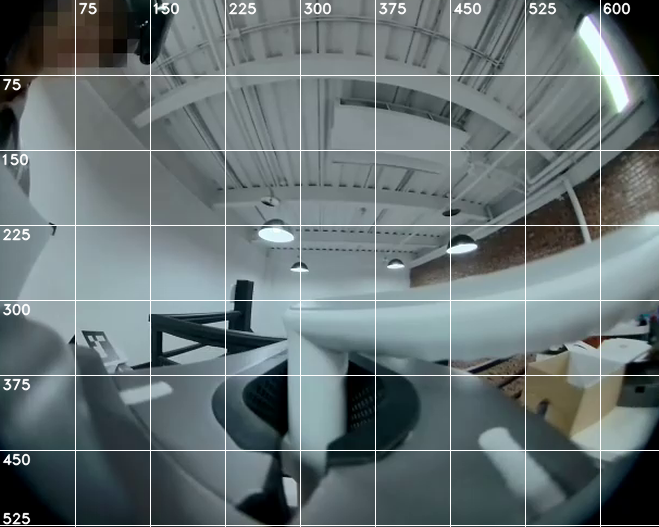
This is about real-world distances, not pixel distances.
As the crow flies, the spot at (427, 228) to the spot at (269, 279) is 5.52 meters.
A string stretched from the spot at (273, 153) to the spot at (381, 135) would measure 1.46 meters.
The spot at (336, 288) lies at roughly 6.01 meters from the camera.
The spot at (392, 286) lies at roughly 6.16 meters from the camera.
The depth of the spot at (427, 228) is 4.18 meters.
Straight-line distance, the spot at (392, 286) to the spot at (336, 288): 2.17 meters.
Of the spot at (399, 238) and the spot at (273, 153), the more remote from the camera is the spot at (399, 238).
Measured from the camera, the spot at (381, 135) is 1.35 meters away.
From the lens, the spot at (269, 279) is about 5.88 meters away.
